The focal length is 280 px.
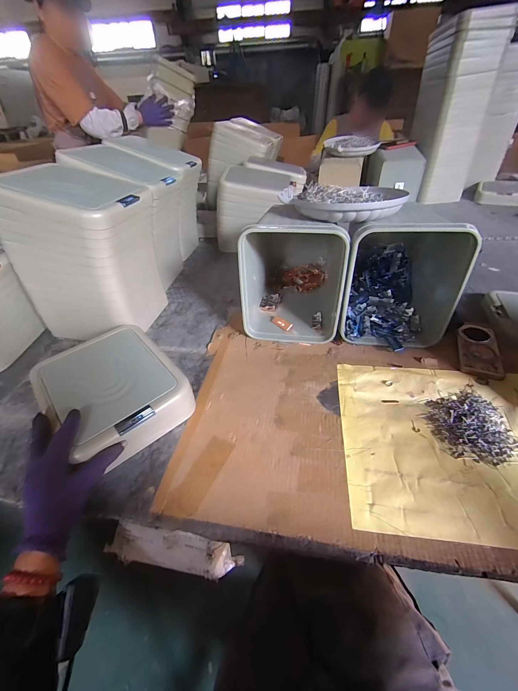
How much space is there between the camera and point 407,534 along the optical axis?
371 mm

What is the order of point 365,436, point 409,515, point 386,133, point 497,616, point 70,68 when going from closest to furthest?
point 409,515 → point 365,436 → point 497,616 → point 70,68 → point 386,133

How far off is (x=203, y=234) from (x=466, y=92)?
119.6 cm

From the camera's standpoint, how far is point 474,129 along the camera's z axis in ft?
4.04

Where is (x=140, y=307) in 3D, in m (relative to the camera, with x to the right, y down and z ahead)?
(-0.292, -0.094, 0.701)

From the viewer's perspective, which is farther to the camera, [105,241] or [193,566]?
[193,566]

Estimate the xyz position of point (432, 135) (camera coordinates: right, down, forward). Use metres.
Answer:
(0.786, -0.948, 1.294)

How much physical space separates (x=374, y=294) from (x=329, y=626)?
68.0cm

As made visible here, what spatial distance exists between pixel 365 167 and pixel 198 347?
1.44 meters

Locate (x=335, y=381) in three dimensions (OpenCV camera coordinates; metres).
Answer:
(0.154, 0.073, 0.573)

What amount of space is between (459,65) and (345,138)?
1.499ft

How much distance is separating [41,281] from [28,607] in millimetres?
582

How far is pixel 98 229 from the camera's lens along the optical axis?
1.725 feet

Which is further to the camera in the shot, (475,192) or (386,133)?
(386,133)

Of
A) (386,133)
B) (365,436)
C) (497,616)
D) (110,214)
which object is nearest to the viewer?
(365,436)

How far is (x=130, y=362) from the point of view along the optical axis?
0.53m

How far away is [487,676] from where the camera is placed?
76.9 centimetres

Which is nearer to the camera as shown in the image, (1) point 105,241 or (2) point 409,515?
(2) point 409,515

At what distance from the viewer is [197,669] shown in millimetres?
798

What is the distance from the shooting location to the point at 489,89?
113.6 centimetres

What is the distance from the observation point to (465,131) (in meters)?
1.24

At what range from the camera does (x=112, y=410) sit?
0.46m

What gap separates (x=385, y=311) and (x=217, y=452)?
1.803ft
